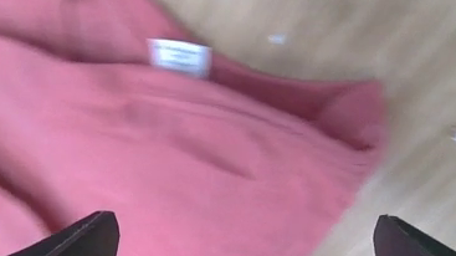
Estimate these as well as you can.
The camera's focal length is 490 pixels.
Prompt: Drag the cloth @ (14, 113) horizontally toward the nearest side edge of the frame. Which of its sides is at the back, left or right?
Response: right

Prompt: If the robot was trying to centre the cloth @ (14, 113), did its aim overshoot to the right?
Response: yes

